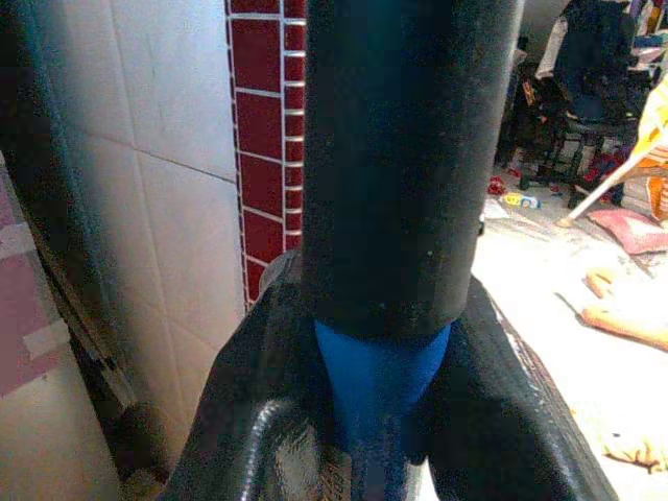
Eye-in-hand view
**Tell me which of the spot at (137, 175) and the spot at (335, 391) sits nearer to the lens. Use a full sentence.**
Between the spot at (137, 175) and the spot at (335, 391), the one more in the foreground is the spot at (335, 391).

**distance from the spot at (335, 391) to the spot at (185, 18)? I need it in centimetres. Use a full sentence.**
From the spot at (335, 391) to the spot at (185, 18) it is 34.4 centimeters.

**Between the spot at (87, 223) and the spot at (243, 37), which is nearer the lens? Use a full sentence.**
For the spot at (243, 37) versus the spot at (87, 223), closer to the camera is the spot at (243, 37).

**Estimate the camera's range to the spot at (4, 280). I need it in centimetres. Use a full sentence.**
The spot at (4, 280) sits 47.3 centimeters from the camera.

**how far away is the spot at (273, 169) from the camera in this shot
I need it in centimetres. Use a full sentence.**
The estimated depth of the spot at (273, 169) from the camera is 31.4 centimeters.

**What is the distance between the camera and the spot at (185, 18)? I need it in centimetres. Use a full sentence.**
The camera depth at the spot at (185, 18) is 32.1 centimeters.

